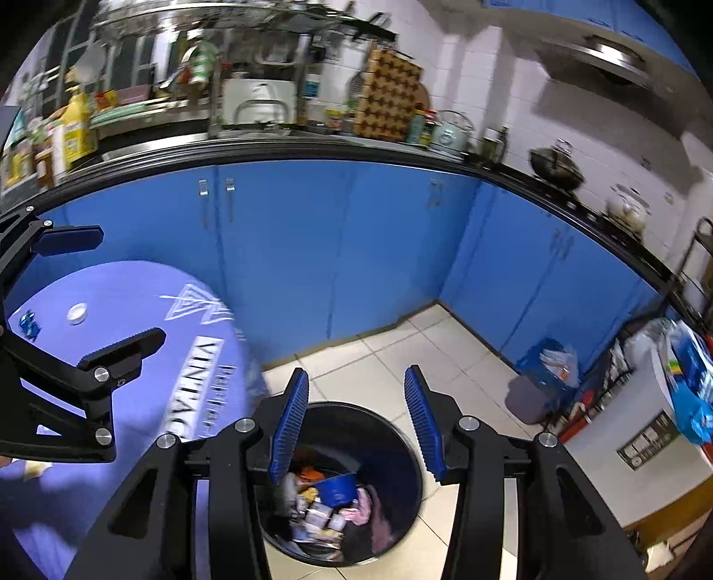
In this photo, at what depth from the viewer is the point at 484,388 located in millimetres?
1057

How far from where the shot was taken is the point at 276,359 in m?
0.97

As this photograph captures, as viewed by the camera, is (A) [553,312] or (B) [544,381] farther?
(A) [553,312]

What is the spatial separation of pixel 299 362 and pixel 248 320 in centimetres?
32.6

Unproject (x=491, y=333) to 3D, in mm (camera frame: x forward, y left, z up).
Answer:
(1231, -669, -160)

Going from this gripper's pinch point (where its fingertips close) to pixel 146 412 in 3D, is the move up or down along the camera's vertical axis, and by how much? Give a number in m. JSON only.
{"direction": "down", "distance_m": 0.079}

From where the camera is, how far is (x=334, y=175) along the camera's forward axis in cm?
66.4

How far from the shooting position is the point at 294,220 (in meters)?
0.68

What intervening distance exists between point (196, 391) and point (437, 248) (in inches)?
43.43

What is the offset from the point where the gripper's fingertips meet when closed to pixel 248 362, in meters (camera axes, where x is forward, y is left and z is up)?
(0.177, 0.131, -0.037)

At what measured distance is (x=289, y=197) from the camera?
633 mm

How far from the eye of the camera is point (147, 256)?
0.48 meters

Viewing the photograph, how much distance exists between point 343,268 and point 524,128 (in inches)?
56.38

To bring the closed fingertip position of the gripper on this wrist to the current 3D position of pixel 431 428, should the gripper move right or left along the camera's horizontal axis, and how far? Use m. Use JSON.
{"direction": "right", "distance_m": 0.022}

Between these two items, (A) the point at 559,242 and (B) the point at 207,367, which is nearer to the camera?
(B) the point at 207,367

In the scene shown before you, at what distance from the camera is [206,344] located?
0.974ft

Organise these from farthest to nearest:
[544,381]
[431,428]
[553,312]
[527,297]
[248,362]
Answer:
[527,297] → [553,312] → [544,381] → [248,362] → [431,428]

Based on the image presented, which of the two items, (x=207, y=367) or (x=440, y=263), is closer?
(x=207, y=367)

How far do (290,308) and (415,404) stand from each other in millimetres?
797

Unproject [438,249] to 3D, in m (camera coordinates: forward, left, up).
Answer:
(1.165, -0.366, 0.231)

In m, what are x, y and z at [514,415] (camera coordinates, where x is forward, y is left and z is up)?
(0.950, -0.670, -0.484)

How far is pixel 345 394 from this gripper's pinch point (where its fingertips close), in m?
0.87

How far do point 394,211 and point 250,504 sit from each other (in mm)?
896

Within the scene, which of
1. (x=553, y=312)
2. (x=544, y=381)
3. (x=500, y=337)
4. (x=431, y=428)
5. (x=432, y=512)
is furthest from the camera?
(x=500, y=337)

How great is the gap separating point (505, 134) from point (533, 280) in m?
0.96

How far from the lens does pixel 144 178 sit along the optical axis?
0.39 m

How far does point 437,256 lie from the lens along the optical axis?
3.918 ft
